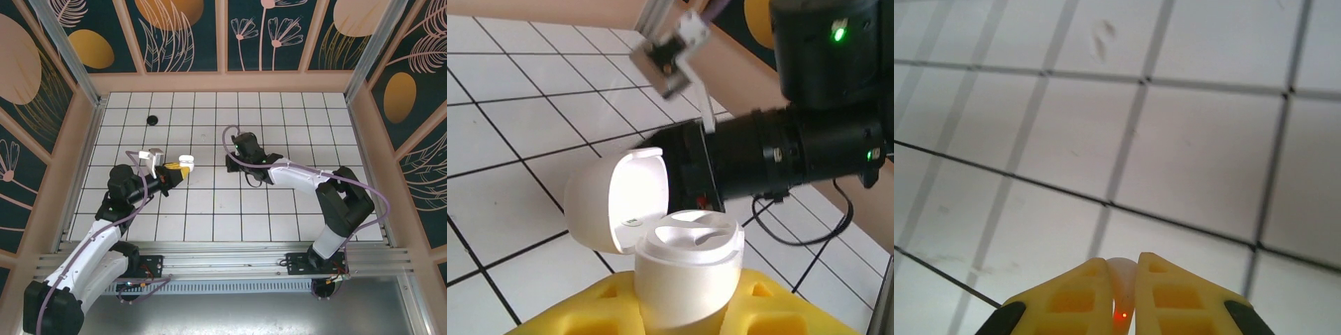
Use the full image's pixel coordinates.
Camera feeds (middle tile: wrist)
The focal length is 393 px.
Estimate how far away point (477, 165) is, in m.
0.389
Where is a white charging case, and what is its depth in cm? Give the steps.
Pixel: (684, 258)
Endpoints: (605, 157), (715, 316)
Size in pixels = sqrt((715 - 605)^2 + (316 - 157)^2) = 193 px
True size: about 3.8 cm
Distance = focal length * true size / size in pixels = 393 * 3.8 / 193 = 7.7 cm
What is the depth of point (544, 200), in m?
0.398
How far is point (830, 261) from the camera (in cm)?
57.5
